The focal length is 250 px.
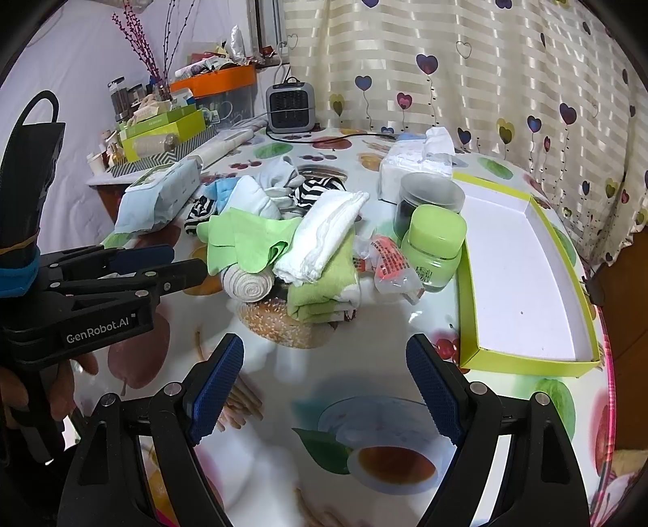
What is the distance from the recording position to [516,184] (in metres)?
0.365

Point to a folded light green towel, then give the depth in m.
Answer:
[320,292], 0.177 m

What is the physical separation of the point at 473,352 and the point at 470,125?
0.681 meters

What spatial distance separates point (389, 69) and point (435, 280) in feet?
2.099

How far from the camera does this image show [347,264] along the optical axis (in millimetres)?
191

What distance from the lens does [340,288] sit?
17.9 cm

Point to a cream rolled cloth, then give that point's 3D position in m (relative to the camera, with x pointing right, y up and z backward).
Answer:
[247, 284], at (-0.056, -0.009, -0.180)

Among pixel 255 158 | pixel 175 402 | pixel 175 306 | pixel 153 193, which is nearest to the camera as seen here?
pixel 175 402

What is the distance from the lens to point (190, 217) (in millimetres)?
283

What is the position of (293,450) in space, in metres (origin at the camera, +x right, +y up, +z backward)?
(-0.019, -0.115, -0.129)

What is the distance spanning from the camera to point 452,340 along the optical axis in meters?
0.177

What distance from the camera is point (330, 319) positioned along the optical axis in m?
0.186

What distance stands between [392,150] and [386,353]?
0.255m

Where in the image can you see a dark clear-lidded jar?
(425, 199)

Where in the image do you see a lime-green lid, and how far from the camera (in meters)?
(435, 247), 0.177 meters

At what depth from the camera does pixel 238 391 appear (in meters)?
0.158

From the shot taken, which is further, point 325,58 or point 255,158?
point 325,58

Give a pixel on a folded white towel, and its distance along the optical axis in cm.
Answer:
(324, 239), 18.1 cm

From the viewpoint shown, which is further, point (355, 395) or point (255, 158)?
point (255, 158)

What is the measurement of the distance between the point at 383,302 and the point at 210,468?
190 millimetres

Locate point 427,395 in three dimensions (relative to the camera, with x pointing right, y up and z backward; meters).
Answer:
(0.042, -0.050, -0.086)

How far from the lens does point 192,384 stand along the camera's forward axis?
7.3 centimetres
